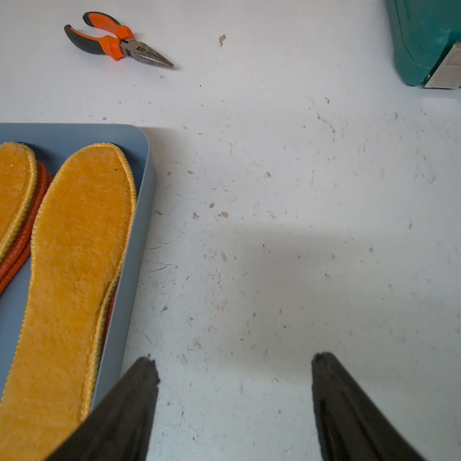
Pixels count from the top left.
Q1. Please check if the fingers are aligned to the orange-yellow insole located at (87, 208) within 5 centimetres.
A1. No.

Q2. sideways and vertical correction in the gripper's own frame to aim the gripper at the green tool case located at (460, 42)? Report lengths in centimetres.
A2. Right 20.2 centimetres / up 12.2 centimetres.

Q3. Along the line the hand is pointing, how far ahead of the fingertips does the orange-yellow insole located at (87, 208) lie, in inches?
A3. 5.0 inches.

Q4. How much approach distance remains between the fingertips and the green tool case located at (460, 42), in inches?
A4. 8.3 inches.

